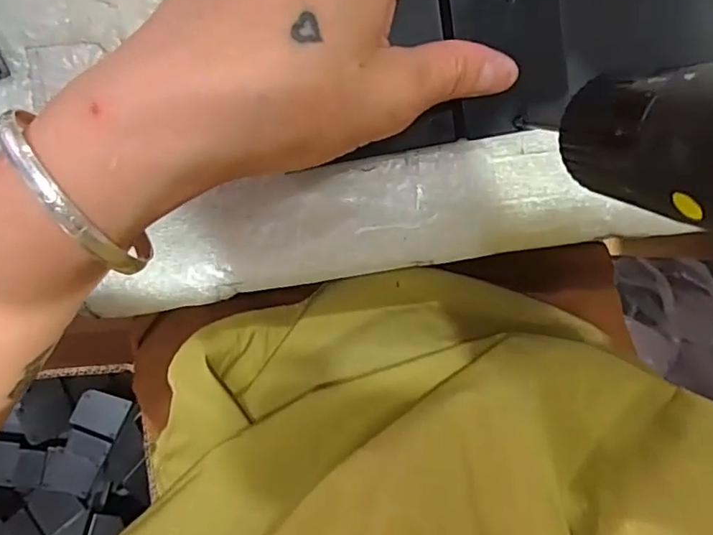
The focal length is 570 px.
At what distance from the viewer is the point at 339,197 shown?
226 mm

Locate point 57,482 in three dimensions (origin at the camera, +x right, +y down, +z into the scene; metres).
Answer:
(-0.457, 0.321, 0.878)

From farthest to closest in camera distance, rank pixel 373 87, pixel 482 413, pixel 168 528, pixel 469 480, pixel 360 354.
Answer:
pixel 360 354, pixel 168 528, pixel 482 413, pixel 469 480, pixel 373 87

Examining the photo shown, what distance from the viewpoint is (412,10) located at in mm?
190

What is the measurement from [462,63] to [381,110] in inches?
1.70

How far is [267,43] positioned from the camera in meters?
0.130

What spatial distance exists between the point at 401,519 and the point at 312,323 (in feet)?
0.521

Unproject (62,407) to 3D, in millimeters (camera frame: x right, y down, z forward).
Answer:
(-444, 205, 852)

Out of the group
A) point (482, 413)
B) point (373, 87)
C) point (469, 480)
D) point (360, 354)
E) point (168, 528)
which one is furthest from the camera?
point (360, 354)

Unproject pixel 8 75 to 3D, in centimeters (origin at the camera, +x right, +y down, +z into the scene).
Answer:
(-13.4, -7.4, 19.8)

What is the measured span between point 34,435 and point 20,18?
2.721 feet

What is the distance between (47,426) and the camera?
0.859 metres

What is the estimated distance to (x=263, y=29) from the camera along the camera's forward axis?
0.426 feet

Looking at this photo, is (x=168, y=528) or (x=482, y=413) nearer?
(x=482, y=413)

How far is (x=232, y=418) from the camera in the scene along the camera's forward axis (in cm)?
30.1

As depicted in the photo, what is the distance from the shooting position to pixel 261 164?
14.5cm

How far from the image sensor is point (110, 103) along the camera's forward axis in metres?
0.128

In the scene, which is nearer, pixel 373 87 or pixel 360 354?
pixel 373 87

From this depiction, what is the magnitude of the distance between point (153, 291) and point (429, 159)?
4.84 inches

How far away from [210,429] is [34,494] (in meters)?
0.749

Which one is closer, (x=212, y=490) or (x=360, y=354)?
(x=212, y=490)

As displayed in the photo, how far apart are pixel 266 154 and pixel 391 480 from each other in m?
0.107

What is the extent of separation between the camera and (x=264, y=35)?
13.0 cm
